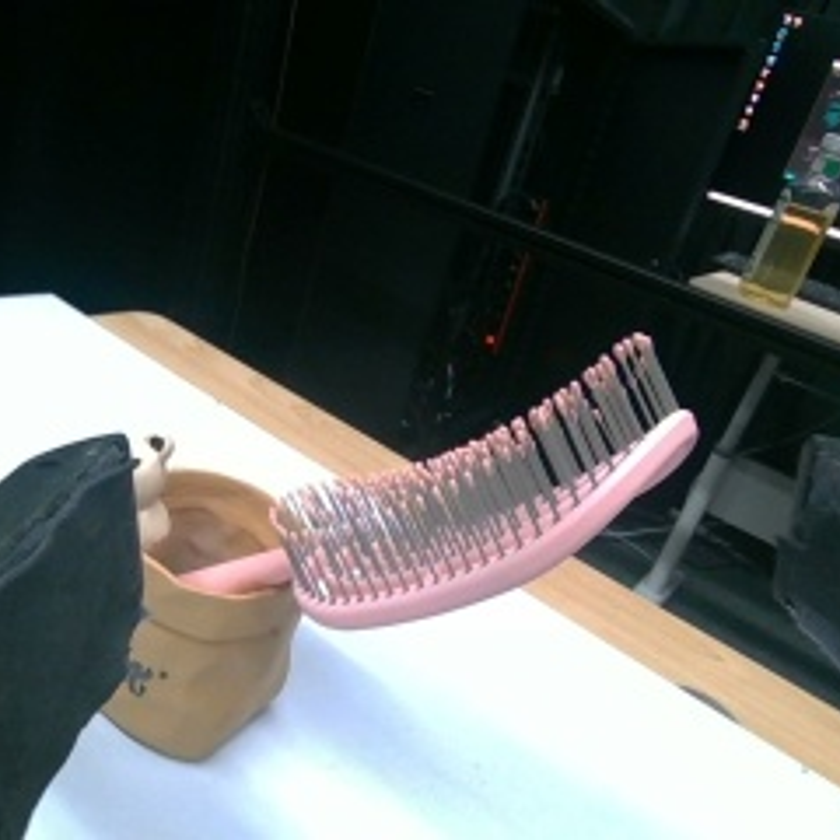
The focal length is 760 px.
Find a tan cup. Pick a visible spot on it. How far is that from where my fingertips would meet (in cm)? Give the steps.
Where the fingertips would meet: at (454, 464), depth ≈ 11.2 cm
Tan cup: at (211, 638), depth ≈ 24.2 cm
Forward = object depth - fingertip depth = 24.2 - 11.2 = 13.0 cm
Right of the fingertips ≈ -6.7 cm
Down from the fingertips ≈ 6.3 cm
Distance = sqrt(forward^2 + right^2 + down^2) = sqrt(13.0^2 + (-6.7)^2 + 6.3^2) = 15.9 cm
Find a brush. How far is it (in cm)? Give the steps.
Position in the image: (418, 537)
Opposite edges: (296, 588), (684, 410)
Span in pixels = sqrt((684 - 296)^2 + (588 - 410)^2) = 427 px
Actual span ≈ 10.9 cm
Distance from the camera = focal length * actual span / span in pixels = 760 * 10.9 / 427 = 19.4 cm
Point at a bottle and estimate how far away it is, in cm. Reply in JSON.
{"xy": [810, 197], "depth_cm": 109.0}
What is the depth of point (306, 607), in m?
0.199
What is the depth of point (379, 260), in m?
1.534
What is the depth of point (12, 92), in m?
1.131
